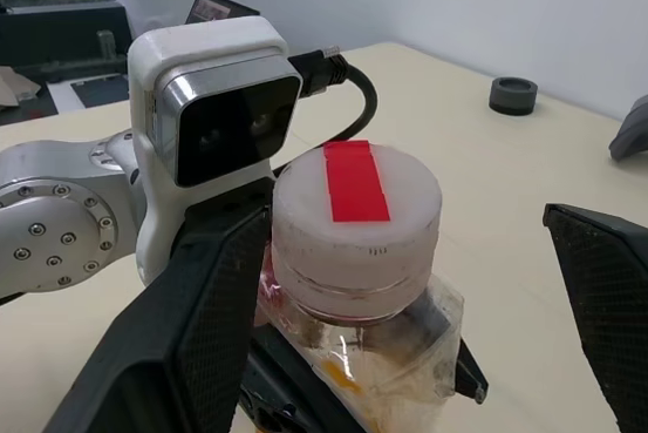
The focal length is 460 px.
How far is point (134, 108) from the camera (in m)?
0.14
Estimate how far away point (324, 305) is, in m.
0.11
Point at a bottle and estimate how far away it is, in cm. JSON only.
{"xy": [350, 291], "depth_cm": 10.3}
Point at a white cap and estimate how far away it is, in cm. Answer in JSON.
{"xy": [342, 269], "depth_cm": 10.0}
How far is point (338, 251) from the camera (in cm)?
9.8
